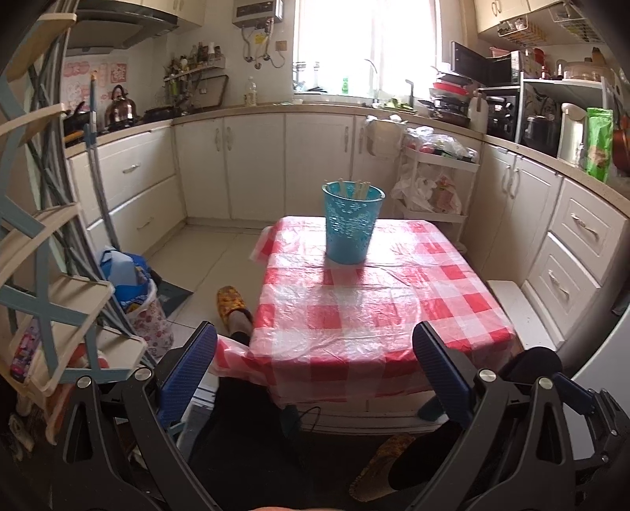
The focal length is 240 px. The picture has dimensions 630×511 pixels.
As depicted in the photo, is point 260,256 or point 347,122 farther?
point 347,122

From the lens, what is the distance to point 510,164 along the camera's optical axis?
31.15 inches

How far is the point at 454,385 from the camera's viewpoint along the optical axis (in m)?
0.065

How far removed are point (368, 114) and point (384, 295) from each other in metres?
1.021

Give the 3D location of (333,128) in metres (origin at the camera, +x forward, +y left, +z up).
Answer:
(1.156, -0.108, 0.673)

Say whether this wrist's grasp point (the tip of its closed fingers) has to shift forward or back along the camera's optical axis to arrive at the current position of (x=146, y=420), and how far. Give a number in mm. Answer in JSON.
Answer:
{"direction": "back", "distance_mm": 86}

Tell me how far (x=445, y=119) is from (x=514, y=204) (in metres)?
0.605

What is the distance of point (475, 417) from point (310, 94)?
1916 mm

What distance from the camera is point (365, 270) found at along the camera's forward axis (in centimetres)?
53.0

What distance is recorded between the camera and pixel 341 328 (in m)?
0.386

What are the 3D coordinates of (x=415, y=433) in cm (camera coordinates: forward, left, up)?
(54.3, -31.2, -54.7)

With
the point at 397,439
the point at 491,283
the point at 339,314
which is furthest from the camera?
the point at 491,283

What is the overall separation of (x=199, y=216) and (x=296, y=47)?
148.1cm

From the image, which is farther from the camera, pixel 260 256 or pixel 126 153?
pixel 126 153

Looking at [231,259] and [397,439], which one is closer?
[397,439]

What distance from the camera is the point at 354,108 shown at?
42.34 inches

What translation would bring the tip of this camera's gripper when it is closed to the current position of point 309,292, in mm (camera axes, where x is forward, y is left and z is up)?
(333, 7, -36)

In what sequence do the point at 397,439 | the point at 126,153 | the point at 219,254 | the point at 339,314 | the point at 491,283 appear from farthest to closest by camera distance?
1. the point at 219,254
2. the point at 126,153
3. the point at 491,283
4. the point at 397,439
5. the point at 339,314

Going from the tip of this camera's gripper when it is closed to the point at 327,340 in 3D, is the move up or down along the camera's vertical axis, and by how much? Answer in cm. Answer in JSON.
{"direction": "down", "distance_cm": 9.8}

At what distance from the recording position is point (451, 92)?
1050 mm

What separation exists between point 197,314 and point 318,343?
79.0 cm

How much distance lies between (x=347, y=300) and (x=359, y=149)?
1009 millimetres

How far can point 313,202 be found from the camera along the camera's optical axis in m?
1.411

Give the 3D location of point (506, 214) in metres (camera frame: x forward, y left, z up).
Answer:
(0.857, -0.908, 0.194)

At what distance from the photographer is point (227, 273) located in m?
1.194

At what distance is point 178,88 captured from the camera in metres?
1.360

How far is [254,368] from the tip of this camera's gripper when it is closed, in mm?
264
